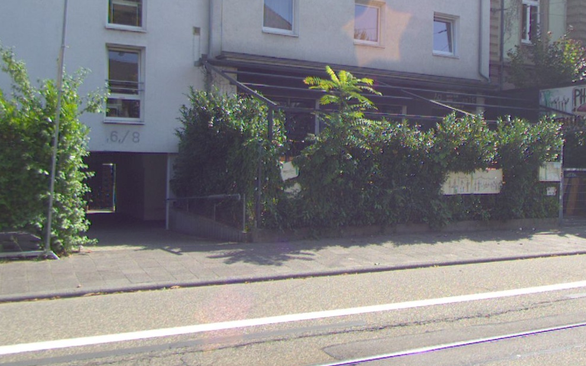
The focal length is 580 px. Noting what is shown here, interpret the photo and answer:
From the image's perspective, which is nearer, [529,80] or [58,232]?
[58,232]

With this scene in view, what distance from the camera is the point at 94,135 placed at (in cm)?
1531

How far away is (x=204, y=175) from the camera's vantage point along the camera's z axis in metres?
13.8

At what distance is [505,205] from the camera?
13.6 metres

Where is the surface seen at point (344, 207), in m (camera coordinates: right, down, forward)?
(1.05, 0.48, 11.69)

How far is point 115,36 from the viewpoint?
15380 millimetres

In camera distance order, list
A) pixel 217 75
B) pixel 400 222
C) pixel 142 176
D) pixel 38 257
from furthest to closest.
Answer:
pixel 142 176 > pixel 217 75 > pixel 400 222 > pixel 38 257

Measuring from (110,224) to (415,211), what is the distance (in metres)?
9.10

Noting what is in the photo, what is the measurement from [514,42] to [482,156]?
1092 cm

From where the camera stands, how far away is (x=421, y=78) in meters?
19.4

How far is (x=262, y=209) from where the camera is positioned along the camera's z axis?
37.5 feet

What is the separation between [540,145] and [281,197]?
6.55 metres

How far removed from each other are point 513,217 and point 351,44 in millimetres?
7637

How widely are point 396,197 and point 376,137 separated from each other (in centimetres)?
127

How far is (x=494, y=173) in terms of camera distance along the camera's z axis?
13.6 metres

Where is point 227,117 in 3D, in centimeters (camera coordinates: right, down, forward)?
(-127, -122, 1142)

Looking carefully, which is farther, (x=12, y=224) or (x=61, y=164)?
(x=61, y=164)

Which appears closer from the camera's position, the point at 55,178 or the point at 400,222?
the point at 55,178

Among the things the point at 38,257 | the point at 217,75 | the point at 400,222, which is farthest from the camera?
the point at 217,75

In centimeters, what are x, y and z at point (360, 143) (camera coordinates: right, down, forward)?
(131, -73, 1110)

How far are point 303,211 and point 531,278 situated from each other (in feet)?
15.2

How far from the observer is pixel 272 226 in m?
11.2

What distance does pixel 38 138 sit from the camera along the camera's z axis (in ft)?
31.0
